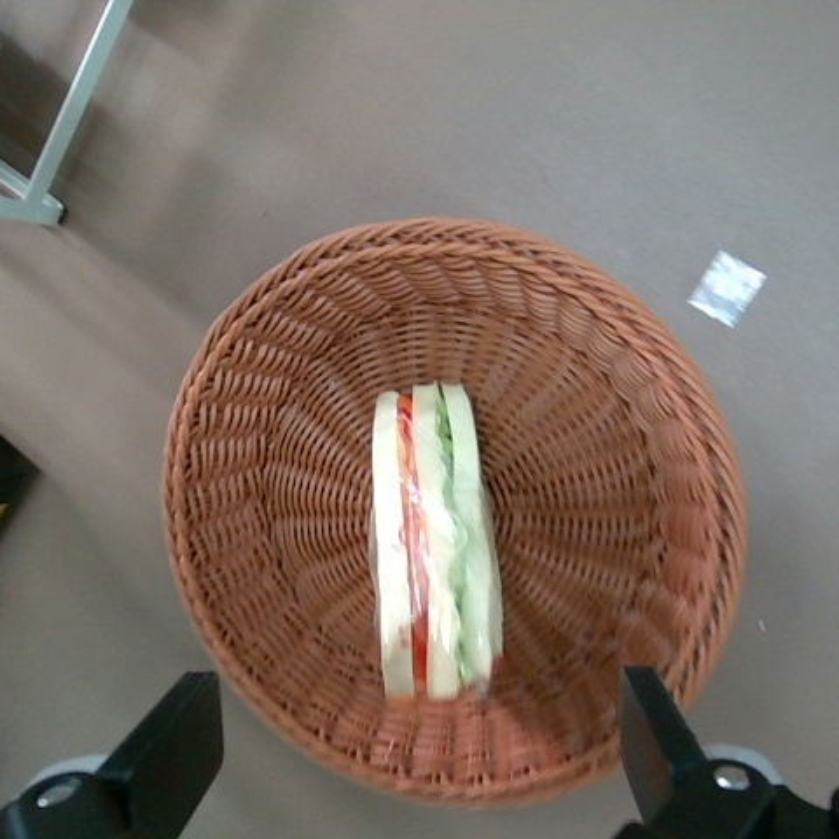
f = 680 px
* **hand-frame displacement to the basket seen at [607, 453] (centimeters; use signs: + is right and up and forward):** [8.6, 0.8, 19.3]
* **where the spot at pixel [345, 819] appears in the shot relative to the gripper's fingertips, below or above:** below
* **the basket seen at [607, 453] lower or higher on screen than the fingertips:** higher
